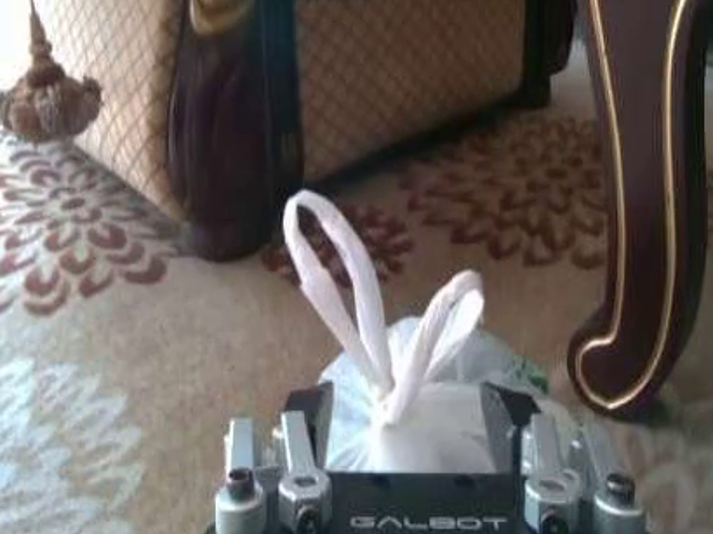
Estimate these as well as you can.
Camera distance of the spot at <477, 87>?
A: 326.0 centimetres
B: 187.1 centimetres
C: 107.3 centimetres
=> C
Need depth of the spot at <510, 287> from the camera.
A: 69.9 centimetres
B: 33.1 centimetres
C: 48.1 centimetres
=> A
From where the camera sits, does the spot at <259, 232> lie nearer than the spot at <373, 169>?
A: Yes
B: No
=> A
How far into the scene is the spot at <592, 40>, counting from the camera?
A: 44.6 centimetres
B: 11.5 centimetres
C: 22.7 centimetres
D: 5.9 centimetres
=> A
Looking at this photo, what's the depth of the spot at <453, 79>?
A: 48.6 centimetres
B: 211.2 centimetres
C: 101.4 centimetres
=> C
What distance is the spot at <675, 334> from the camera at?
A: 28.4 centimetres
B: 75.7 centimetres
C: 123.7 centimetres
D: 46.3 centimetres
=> D
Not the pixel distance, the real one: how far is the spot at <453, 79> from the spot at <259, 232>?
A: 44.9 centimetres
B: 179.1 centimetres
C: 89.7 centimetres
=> A
